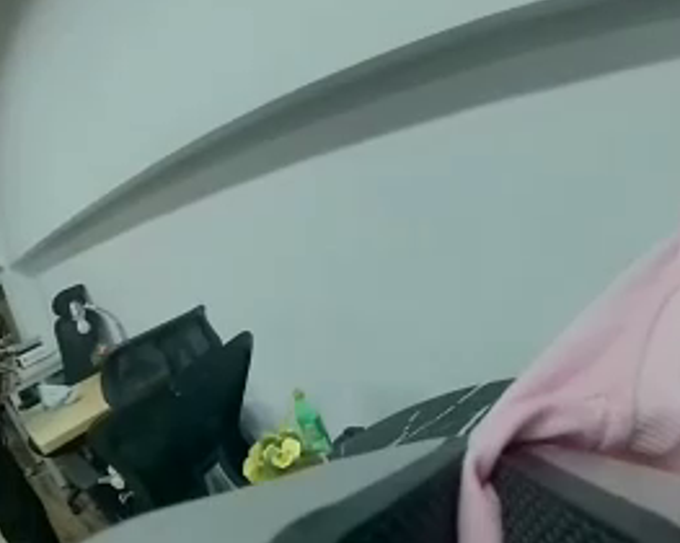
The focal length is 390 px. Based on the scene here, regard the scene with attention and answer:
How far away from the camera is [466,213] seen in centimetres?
97.8

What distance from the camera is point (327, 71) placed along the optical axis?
913mm

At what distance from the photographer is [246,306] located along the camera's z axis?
5.195ft

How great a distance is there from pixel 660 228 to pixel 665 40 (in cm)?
45.6

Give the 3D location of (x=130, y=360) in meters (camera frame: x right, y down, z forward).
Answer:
(-0.507, 0.211, 0.942)

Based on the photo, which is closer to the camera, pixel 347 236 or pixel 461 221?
pixel 461 221

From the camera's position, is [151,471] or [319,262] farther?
[319,262]

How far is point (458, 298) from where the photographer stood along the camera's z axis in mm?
1067

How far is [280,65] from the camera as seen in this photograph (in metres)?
0.99

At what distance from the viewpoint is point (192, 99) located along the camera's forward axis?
121.0 centimetres

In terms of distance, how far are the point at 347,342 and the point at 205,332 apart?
463 millimetres

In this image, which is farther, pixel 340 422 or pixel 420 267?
pixel 340 422

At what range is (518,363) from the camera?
102.7cm

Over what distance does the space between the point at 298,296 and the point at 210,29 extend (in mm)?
898

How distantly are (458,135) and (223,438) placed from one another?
3.783 feet

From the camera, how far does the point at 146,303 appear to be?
2050 mm

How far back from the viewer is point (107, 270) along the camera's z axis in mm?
2213

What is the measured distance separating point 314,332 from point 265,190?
51.8 centimetres

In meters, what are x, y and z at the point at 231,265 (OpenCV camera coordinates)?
(-0.418, -0.023, 1.560)

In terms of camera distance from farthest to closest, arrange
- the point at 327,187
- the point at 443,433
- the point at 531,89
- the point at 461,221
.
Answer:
the point at 327,187 → the point at 461,221 → the point at 531,89 → the point at 443,433

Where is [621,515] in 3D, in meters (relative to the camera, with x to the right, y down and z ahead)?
(0.049, 0.048, 0.054)

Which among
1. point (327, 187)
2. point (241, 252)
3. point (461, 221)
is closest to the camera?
point (461, 221)

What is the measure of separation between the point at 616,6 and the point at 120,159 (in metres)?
1.76
